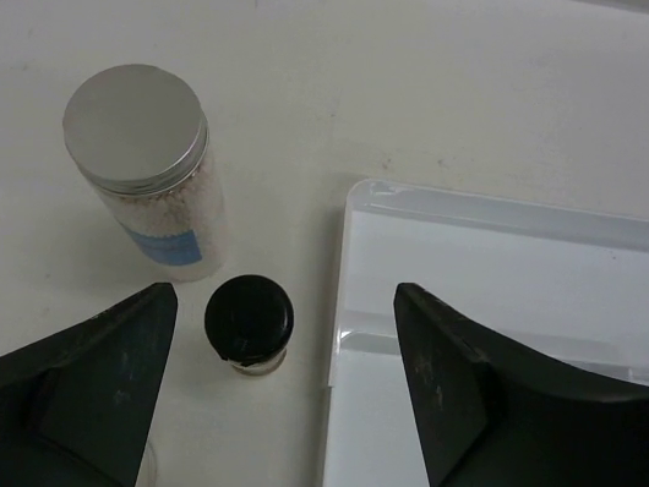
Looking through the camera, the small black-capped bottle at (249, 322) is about 22cm away.
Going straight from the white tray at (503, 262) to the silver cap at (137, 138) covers 27cm.
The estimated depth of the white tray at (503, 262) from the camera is 35cm.
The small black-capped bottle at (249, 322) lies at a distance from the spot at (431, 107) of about 26cm.
